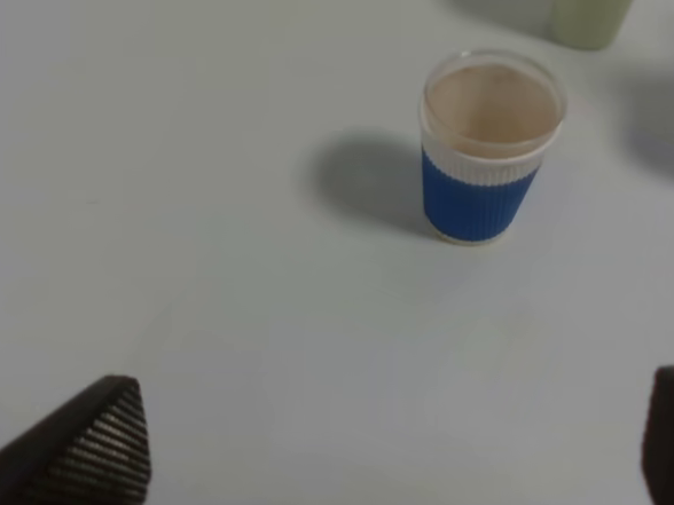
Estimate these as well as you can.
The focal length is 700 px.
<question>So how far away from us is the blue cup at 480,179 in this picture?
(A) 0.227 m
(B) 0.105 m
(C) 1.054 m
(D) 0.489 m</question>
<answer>A</answer>
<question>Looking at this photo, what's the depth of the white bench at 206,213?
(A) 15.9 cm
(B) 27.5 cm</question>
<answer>B</answer>
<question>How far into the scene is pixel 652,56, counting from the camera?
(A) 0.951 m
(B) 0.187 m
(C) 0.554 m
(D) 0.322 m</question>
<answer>D</answer>
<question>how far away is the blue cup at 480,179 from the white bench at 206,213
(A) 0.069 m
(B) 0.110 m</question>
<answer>B</answer>
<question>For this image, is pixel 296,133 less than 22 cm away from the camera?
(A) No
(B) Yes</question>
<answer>A</answer>
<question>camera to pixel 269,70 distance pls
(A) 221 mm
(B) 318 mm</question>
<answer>B</answer>
